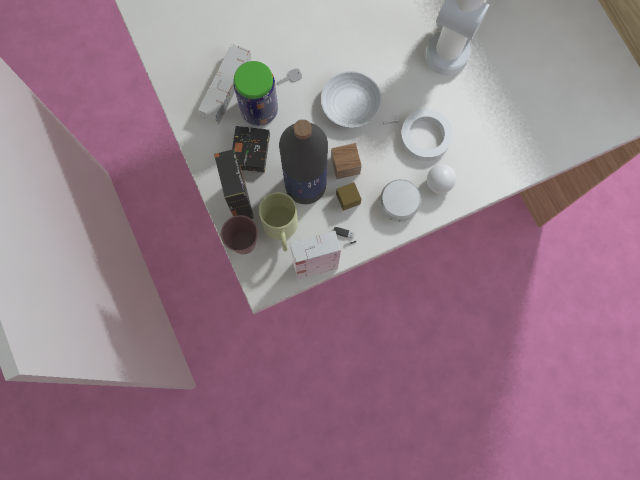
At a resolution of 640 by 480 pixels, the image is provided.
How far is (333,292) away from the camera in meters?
2.31

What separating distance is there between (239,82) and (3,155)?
46.8 cm

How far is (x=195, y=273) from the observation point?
7.604 feet

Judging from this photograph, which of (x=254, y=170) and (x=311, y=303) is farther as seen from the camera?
(x=311, y=303)

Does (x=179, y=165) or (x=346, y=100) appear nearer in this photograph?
(x=346, y=100)

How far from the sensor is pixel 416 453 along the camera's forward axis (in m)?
2.19

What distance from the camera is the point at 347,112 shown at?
57.38 inches

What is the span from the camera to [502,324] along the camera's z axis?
2283 mm

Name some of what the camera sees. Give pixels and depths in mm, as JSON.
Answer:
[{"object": "box", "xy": [223, 85], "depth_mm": 1432}, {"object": "mug", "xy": [279, 215], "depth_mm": 1404}]

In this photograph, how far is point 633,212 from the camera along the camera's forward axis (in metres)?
2.38

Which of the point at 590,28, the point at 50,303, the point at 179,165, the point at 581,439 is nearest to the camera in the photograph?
the point at 50,303

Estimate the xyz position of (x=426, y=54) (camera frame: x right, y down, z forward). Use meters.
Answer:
(0.234, -0.408, 1.472)

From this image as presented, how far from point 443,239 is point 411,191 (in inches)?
39.36

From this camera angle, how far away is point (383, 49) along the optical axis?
1497 mm

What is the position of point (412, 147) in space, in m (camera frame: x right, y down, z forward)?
(0.196, -0.196, 1.419)

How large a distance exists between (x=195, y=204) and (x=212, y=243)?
0.16 meters

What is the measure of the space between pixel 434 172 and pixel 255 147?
37.8 cm

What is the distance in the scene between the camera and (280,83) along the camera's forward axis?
1.48 meters
